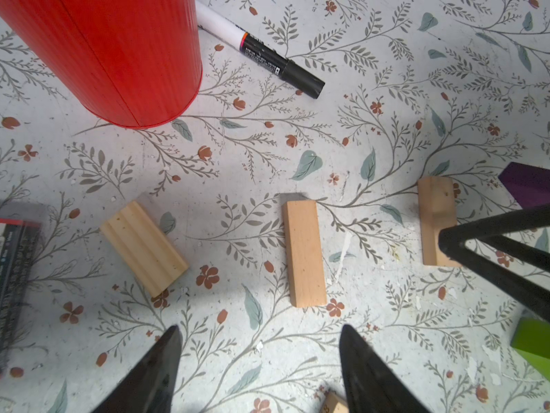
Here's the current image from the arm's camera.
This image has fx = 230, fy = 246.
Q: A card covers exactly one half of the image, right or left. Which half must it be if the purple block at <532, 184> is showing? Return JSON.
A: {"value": "left"}
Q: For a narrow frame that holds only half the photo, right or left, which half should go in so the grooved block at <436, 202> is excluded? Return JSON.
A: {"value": "left"}
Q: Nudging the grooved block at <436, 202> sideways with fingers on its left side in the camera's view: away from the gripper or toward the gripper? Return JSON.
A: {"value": "away from the gripper"}
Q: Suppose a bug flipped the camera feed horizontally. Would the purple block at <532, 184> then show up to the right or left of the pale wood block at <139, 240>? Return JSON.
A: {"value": "left"}
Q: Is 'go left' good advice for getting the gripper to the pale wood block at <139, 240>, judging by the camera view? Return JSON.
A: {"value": "yes"}
